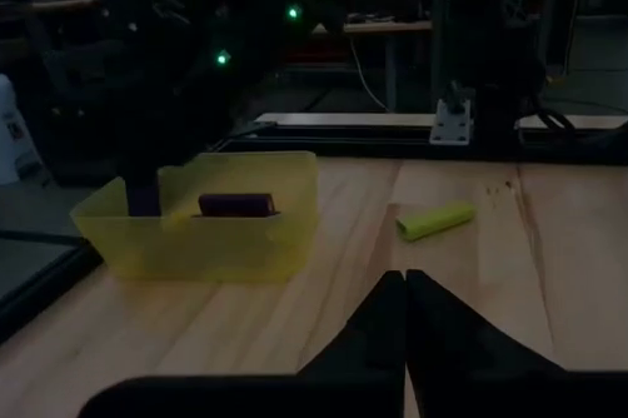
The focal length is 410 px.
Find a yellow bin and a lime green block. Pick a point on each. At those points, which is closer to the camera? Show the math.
Yellow bin: pixel (178, 245), depth ≈ 31.9 cm
Lime green block: pixel (419, 225), depth ≈ 37.1 cm
Compare the depths: 31.9 < 37.1
Closer to the camera: yellow bin
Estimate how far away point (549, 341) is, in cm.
26.6
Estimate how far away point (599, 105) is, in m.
2.852
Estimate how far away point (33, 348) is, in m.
0.290
